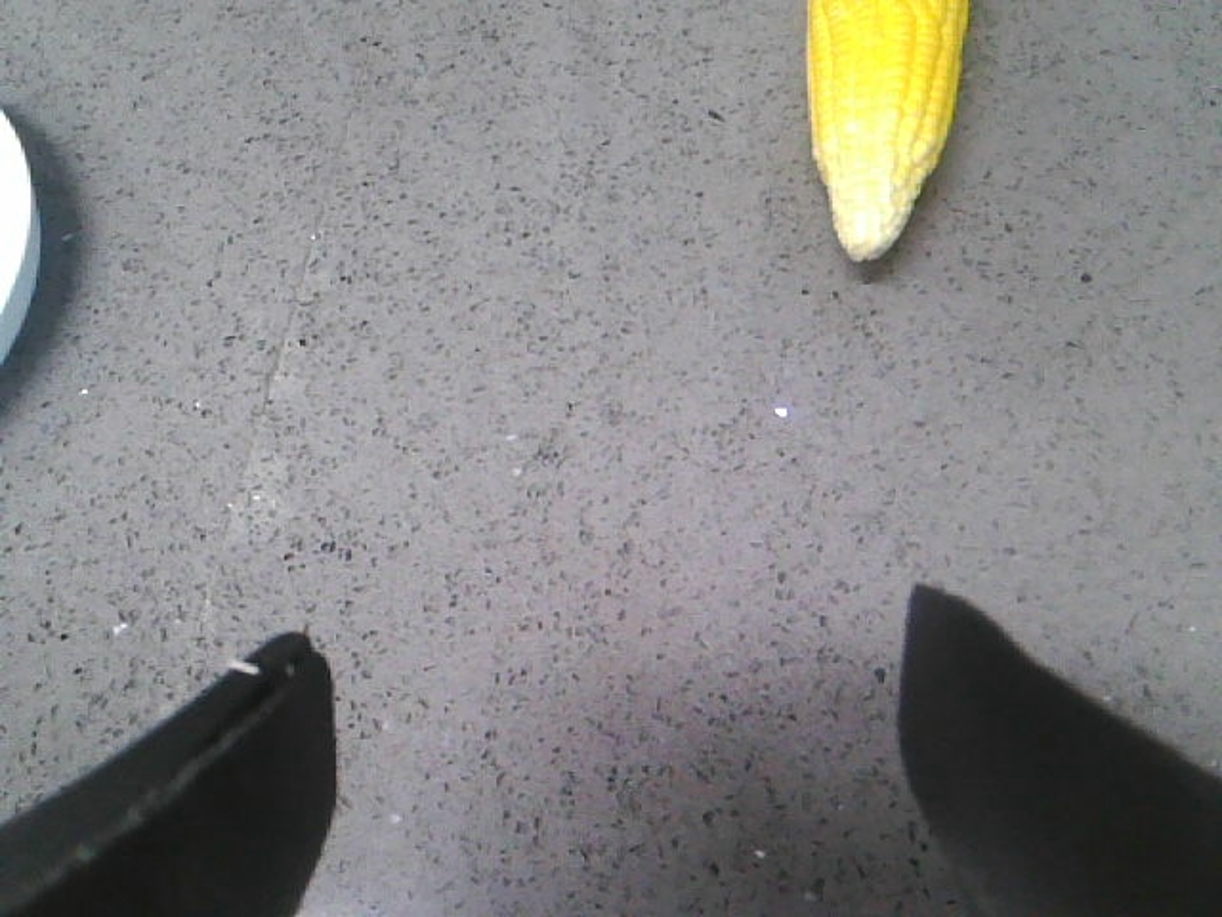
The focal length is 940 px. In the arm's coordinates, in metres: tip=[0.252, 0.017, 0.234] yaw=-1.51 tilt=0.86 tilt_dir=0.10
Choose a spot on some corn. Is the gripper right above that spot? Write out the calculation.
Corn: at (884, 58)
Going straight down, the gripper lands at: (654, 816)
Gap right in the picture ≈ 0.075 m
Gap up in the picture ≈ 0.198 m
Picture right, in the arm's axes = (cos(yaw), sin(yaw)) = (cos(-1.51), sin(-1.51)) = (0.061, -0.998)
Picture up, in the arm's axes = (-sin(yaw), cos(yaw)) = (0.998, 0.061)
Move = gap right * picture right + gap up * picture up = 0.075 * (0.061, -0.998) + 0.198 * (0.998, 0.061) = (0.202, -0.063) m
New position = tip + move = (0.252, 0.017) + (0.202, -0.063) = (0.454, -0.046) m
Length of the move = sqrt(0.202^2 + (-0.063)^2) = 0.212 m
Lined up (within 0.02 m)? 0.212 >= 0.02, so no
